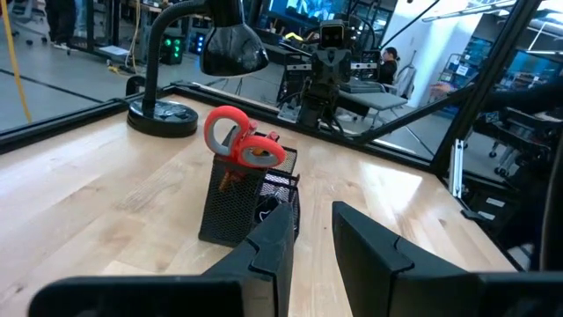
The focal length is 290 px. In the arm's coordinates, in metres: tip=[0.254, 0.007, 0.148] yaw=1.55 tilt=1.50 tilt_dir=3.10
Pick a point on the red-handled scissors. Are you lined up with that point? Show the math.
Red-handled scissors: pixel (244, 142)
Going straight down, the gripper lands: below the image
Error right in the image ≈ -0.035 m
Error up in the image ≈ 0.132 m
Image right, in the arm's axes = (cos(yaw), sin(yaw)) = (cos(1.55), sin(1.55)) = (0.021, 1.000)
Image up, in the arm's axes = (-sin(yaw), cos(yaw)) = (-1.000, 0.021)
Move = error right × image right + error up × image up = -0.035 × (0.021, 1.000) + 0.132 × (-1.000, 0.021) = (-0.133, -0.032) m
Goal = tip + move = (0.254, 0.007) + (-0.133, -0.032) = (0.121, -0.025) m
Length of the move = √((-0.133)² + (-0.032)²) = 0.137 m
Lined up (within 0.02 m)? 0.137 ≥ 0.02, so no
